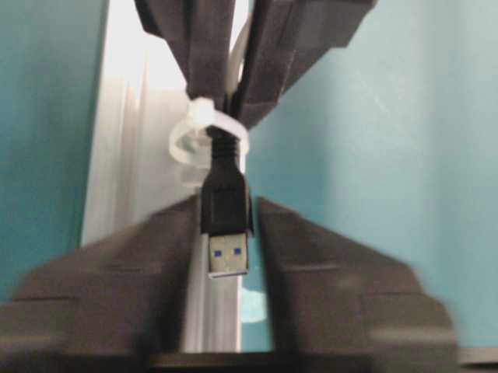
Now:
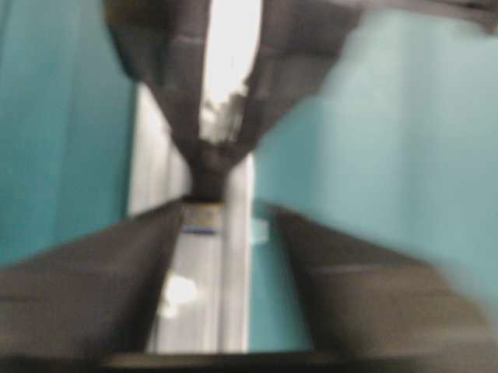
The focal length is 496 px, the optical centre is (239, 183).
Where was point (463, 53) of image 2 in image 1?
out of view
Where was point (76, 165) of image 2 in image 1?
[14, 219]
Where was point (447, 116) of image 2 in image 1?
[488, 151]
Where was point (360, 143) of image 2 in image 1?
[380, 187]
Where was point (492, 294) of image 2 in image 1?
out of view
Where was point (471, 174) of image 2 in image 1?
out of view
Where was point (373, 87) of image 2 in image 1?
[394, 116]
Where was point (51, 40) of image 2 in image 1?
out of view
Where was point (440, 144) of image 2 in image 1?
[481, 187]
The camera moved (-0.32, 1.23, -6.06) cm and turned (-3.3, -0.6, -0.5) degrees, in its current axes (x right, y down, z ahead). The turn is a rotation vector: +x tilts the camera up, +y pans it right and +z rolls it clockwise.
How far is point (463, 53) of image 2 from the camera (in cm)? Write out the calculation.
In image 1: out of view, so can't triangulate
Depth ≈ 29.2 cm
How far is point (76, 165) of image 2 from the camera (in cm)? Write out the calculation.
In image 1: (14, 219)
Lens distortion: small
Without the rotation = (14, 219) rotated by (3.3, 0.6, 0.5) degrees = (21, 188)
Parallax in x = 21 − 76 = -55 px
Pixels from centre = 21 − 239 = -218 px
Depth = (focal length × move right − pixels from centre × move ahead) / parallax = (496 × (-0.32) − (-218) × (-6.06)) / (-55) = (-158.72 − 1321.08) / (-55) = -1479.8 / (-55) = 26.9 cm
